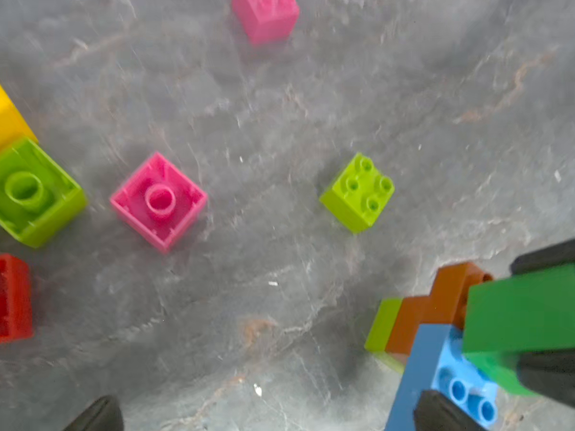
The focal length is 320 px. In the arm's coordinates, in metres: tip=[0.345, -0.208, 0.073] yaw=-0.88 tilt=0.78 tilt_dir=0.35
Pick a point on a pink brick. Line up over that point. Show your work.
Pink brick: pixel (263, 3)
Spot straight below the gripper: (219, 376)
Gap right in the picture ≈ 0.016 m
Gap up in the picture ≈ 0.203 m
Picture right, in the arm's axes = (cos(yaw), sin(yaw)) = (cos(-0.88), sin(-0.88)) = (0.637, -0.771)
Picture up, in the arm's axes = (-sin(yaw), cos(yaw)) = (0.771, 0.637)
Move = gap right × picture right + gap up × picture up = 0.016 × (0.637, -0.771) + 0.203 × (0.771, 0.637) = (0.167, 0.117) m
Target = tip + move = (0.345, -0.208) + (0.167, 0.117) = (0.512, -0.091) m
Length of the move = √(0.167² + 0.117²) = 0.204 m
Already lined up (within 0.02 m)? 0.204 ≥ 0.02, so no
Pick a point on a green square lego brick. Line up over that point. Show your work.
Green square lego brick: pixel (24, 190)
Spot straight below the gripper: (219, 376)
Gap right in the picture ≈ -0.092 m
Gap up in the picture ≈ 0.077 m
Picture right, in the arm's axes = (cos(yaw), sin(yaw)) = (cos(-0.88), sin(-0.88)) = (0.637, -0.771)
Picture up, in the arm's axes = (-sin(yaw), cos(yaw)) = (0.771, 0.637)
Move = gap right × picture right + gap up × picture up = -0.092 × (0.637, -0.771) + 0.077 × (0.771, 0.637) = (0.001, 0.120) m
Target = tip + move = (0.345, -0.208) + (0.001, 0.120) = (0.346, -0.088) m
Length of the move = √(0.001² + 0.120²) = 0.120 m
Already lined up (within 0.02 m)? 0.120 ≥ 0.02, so no
